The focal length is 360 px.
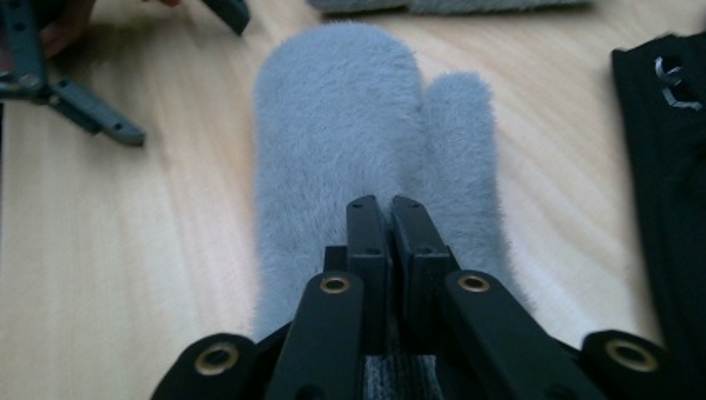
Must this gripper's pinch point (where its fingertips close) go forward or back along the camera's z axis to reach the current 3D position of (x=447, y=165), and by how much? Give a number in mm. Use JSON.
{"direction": "forward", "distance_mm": 35}

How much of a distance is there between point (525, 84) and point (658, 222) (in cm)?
8.7

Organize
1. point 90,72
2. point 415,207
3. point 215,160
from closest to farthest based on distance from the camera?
point 415,207 < point 215,160 < point 90,72

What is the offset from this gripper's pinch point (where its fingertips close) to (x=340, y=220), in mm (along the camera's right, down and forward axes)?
(-13, -1, 14)

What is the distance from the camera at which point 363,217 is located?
0.097 metres

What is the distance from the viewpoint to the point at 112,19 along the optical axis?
24.8 cm

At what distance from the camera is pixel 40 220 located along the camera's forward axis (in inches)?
6.85

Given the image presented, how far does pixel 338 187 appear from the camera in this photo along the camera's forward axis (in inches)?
5.31

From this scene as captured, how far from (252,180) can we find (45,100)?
10.7 cm

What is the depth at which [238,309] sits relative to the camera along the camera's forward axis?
0.144 meters

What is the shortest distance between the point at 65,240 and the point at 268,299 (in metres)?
0.113

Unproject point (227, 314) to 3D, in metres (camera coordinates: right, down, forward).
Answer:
(-0.050, 0.045, 0.144)

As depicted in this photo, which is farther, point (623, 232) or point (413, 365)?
point (623, 232)

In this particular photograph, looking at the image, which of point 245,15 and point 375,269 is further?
point 245,15

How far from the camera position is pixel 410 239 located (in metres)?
0.085

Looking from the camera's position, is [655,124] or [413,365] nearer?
[413,365]

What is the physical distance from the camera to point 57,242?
167 mm

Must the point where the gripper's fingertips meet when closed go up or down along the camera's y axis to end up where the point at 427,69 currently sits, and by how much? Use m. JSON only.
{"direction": "up", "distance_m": 0.079}

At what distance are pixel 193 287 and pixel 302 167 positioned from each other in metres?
0.068

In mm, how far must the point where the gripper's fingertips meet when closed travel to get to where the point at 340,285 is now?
43

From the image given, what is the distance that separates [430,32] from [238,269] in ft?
0.547

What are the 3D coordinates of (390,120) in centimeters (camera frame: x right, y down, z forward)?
(1.7, -3.4, 15.5)

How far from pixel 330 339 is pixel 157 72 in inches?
8.72

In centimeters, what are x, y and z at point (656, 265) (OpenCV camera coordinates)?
(10.9, 2.3, 12.8)

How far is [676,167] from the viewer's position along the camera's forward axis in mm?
139

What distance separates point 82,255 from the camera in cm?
16.3

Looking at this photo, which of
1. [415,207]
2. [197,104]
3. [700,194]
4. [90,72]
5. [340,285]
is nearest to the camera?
[340,285]
